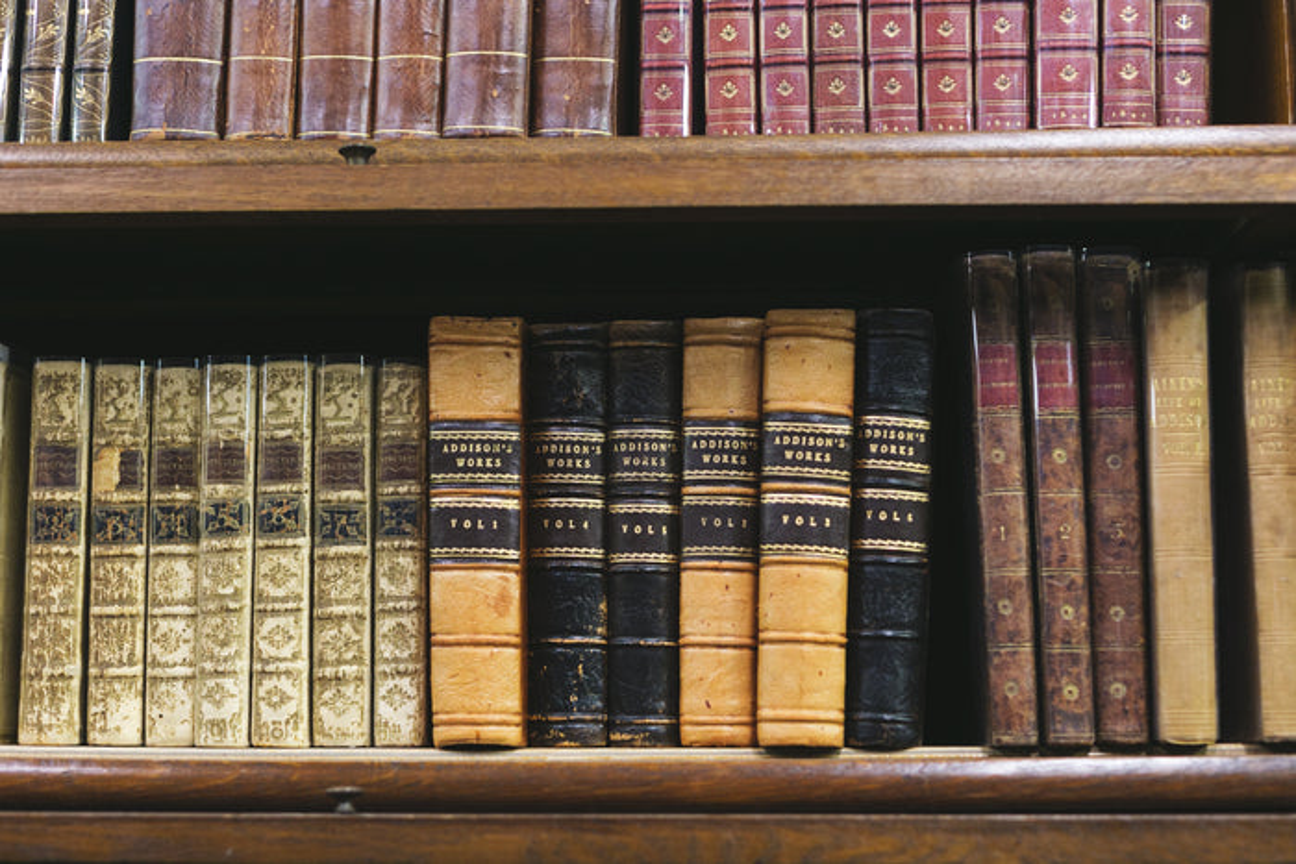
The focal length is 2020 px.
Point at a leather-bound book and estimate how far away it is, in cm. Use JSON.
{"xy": [1113, 491], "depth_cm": 86.5}
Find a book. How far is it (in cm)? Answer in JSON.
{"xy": [1059, 494], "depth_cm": 86.3}
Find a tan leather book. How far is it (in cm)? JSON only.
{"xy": [1178, 504], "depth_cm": 86.0}
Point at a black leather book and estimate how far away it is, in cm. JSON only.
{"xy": [887, 531], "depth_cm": 87.3}
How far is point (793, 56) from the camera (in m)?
0.885
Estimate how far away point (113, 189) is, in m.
0.854
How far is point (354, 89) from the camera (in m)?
0.880
